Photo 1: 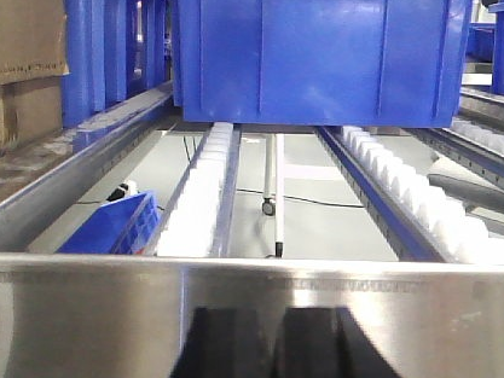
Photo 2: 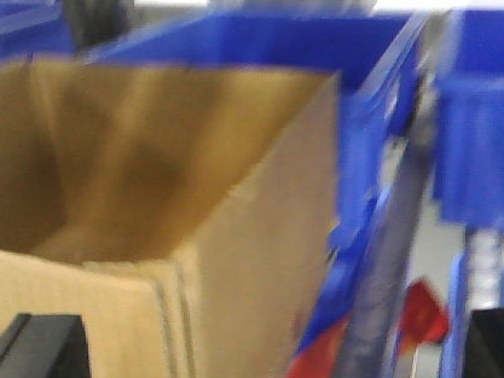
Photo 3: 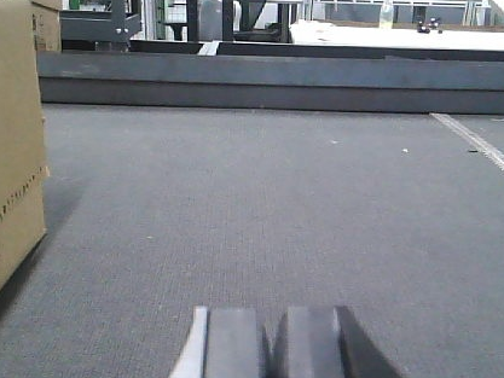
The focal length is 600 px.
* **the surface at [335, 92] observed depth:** 92.9 cm.
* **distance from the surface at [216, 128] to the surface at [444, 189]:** 33.4 cm.
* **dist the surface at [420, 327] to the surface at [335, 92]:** 58.5 cm.
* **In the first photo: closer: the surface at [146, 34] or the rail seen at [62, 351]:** The rail seen at [62, 351].
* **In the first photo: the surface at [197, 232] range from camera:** 30.9 cm.
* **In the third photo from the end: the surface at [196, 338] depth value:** 10.1 cm.
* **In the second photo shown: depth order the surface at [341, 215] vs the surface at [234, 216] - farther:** The surface at [341, 215].
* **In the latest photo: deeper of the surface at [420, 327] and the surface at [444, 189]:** The surface at [444, 189].
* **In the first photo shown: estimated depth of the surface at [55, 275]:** 20.5 cm.
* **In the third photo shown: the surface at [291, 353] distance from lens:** 9.6 cm.
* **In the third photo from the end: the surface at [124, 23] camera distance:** 69.7 cm.
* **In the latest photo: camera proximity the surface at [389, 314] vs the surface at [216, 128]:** The surface at [389, 314].
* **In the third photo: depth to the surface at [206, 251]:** 49.5 cm.
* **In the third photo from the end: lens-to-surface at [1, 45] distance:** 42.0 cm.
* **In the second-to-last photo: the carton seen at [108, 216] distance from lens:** 65.0 cm.
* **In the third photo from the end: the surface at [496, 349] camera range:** 21.1 cm.
